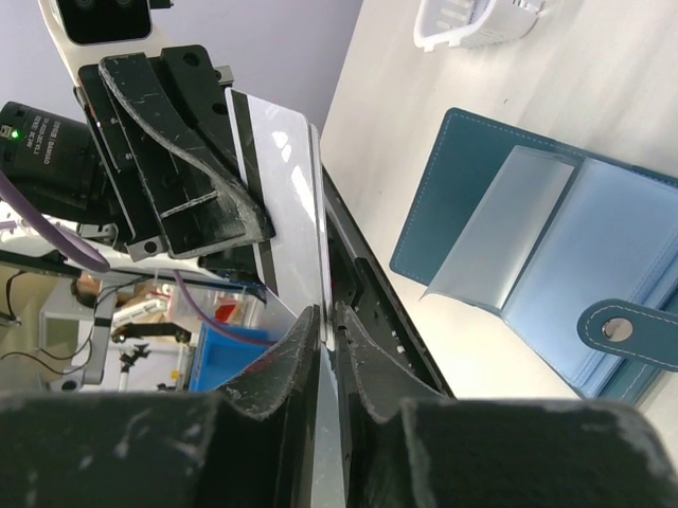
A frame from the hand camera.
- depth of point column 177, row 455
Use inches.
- 1.2 inches.
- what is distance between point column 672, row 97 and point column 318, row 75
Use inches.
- 23.9 inches.
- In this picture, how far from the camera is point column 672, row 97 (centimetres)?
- 17.8 centimetres.
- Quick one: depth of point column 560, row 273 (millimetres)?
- 207 millimetres.
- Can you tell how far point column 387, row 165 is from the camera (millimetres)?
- 436 millimetres.
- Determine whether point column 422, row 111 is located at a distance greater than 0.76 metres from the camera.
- No.
